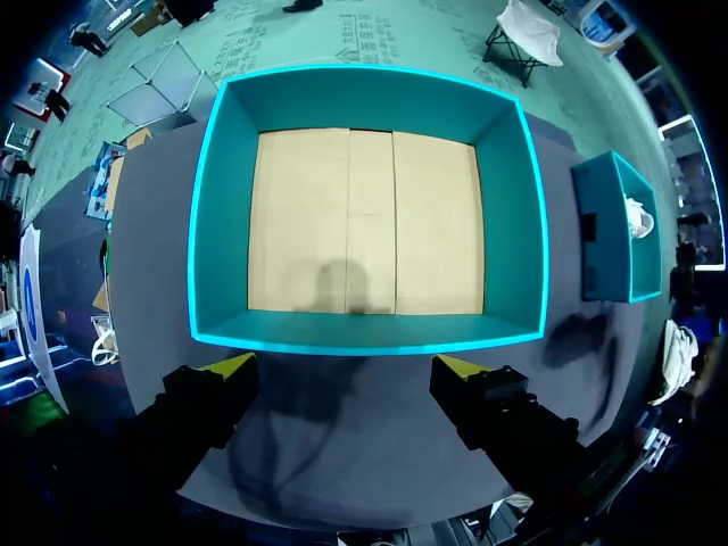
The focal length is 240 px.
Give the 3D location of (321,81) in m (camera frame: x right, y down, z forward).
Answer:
(-0.040, -0.224, 0.215)

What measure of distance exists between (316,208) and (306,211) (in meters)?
0.01

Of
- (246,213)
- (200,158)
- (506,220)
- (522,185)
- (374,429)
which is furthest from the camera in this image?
(374,429)

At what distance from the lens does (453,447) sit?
1.141ft

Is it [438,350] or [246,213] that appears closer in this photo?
[438,350]

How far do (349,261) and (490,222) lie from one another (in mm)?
219

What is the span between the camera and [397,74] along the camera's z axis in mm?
201

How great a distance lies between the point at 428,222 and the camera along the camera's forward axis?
331 mm

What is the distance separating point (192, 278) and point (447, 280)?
321 mm

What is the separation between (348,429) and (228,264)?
1.034ft

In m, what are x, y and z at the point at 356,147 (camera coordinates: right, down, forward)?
(0.002, -0.185, 0.324)

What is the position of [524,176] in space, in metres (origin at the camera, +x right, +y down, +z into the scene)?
(0.204, -0.115, 0.220)

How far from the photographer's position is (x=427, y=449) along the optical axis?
0.34 meters

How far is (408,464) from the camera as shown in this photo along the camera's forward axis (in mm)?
345

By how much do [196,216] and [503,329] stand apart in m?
0.35

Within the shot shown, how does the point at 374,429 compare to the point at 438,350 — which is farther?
the point at 374,429

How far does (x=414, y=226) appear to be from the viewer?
33.0 centimetres

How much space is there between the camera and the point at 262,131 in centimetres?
31.4

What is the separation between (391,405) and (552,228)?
442 mm

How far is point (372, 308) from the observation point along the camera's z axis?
0.33 m

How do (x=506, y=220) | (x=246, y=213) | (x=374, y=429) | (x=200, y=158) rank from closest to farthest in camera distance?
1. (x=200, y=158)
2. (x=506, y=220)
3. (x=246, y=213)
4. (x=374, y=429)

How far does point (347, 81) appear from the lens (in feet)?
0.71

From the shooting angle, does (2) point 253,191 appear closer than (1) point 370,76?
No
